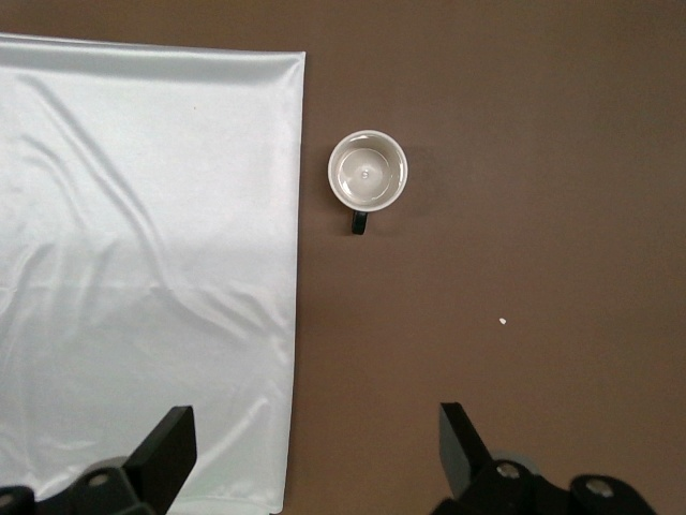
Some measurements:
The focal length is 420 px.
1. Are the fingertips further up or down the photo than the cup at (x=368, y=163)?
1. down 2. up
1
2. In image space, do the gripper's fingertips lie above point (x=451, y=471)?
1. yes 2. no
1
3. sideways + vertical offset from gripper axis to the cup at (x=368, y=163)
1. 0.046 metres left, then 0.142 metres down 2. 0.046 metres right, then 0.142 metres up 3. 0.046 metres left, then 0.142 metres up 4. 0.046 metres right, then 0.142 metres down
2
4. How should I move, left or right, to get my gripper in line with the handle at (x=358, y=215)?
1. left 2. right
2
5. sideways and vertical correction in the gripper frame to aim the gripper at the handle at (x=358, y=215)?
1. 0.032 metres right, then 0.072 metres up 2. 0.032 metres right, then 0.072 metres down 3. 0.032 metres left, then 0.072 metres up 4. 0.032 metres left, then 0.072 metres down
1
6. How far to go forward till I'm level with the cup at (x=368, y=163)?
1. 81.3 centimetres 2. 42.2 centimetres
2
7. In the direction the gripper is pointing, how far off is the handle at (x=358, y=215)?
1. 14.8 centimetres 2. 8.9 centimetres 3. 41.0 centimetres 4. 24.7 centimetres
3
